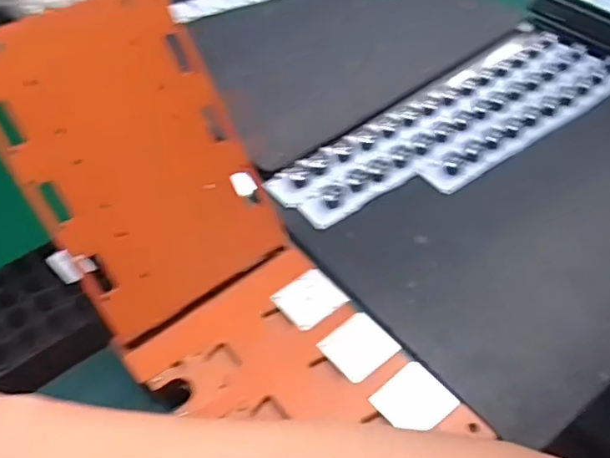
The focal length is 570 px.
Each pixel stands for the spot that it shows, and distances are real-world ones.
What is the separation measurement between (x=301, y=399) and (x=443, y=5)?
66.6cm

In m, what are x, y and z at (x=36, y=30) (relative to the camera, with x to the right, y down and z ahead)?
(-0.181, -0.134, 0.398)

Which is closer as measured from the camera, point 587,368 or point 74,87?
point 74,87

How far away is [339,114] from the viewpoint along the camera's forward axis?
67.0cm

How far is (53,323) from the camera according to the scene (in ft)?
1.54

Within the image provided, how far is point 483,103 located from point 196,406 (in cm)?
47.3

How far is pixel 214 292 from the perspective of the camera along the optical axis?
480 mm

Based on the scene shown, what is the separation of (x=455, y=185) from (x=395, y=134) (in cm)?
9.2

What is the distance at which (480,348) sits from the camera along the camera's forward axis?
48.8 cm

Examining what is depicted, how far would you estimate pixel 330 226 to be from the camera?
568 mm

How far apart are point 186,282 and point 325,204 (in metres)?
0.18

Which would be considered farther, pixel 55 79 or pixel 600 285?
pixel 600 285

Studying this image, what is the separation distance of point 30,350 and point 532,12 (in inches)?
29.44

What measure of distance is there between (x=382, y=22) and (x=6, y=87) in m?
0.56

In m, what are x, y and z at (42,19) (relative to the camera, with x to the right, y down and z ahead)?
(-0.177, -0.142, 0.400)

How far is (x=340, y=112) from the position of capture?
0.67 m

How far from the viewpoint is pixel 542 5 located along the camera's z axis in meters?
0.78

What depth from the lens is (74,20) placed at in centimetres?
41.1

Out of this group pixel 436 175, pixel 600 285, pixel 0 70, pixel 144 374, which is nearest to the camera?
pixel 0 70

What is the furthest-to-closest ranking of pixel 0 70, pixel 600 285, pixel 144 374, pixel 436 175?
pixel 436 175 > pixel 600 285 > pixel 144 374 > pixel 0 70

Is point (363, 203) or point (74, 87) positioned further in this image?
point (363, 203)

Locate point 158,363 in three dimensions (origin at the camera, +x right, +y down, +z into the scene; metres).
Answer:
(-0.111, 0.103, 0.439)

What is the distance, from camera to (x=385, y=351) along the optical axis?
0.44m
